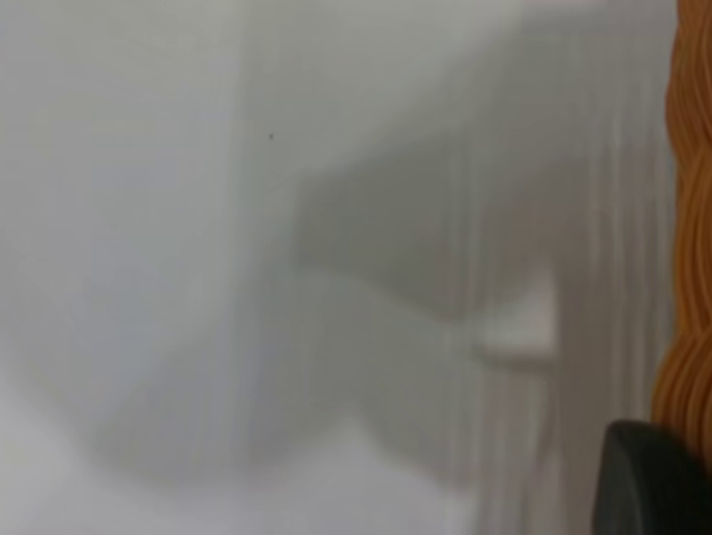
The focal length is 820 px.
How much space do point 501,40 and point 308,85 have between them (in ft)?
0.145

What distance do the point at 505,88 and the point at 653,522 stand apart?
0.111 m

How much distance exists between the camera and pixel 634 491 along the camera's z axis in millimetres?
102

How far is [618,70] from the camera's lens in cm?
17.7

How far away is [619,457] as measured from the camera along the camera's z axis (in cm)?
11.3

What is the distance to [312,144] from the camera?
7.31 inches

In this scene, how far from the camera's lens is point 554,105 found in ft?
0.585

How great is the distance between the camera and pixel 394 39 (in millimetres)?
187

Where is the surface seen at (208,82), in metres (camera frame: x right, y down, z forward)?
(-0.034, -0.043, 0.193)

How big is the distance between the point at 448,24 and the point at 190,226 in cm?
7.4

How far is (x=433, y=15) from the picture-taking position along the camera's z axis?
0.187 metres

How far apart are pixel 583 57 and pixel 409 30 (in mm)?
39

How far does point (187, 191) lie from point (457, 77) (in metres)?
0.066

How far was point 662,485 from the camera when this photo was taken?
102 millimetres

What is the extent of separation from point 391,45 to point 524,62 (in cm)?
3.0

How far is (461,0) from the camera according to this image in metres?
0.187

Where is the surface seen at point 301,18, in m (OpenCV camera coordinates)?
(-0.013, -0.058, 0.192)

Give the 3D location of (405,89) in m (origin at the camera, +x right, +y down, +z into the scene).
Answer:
(0.011, -0.040, 0.185)
